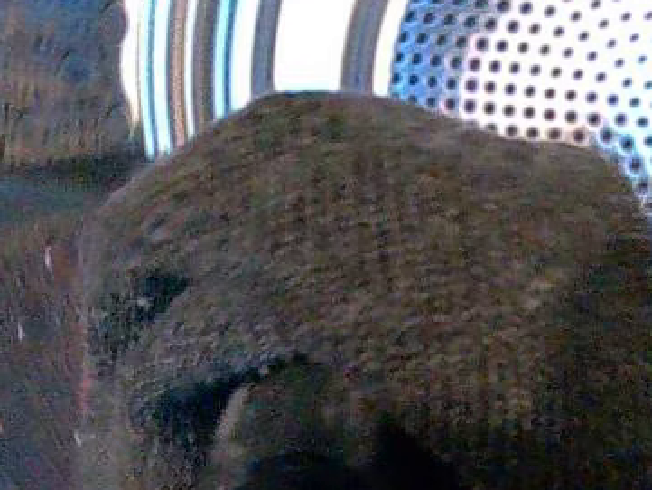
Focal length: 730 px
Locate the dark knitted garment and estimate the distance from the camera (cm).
(365, 319), 6.3 centimeters

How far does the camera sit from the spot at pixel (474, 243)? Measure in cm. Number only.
6.3

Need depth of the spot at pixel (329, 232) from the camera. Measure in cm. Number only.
6.7

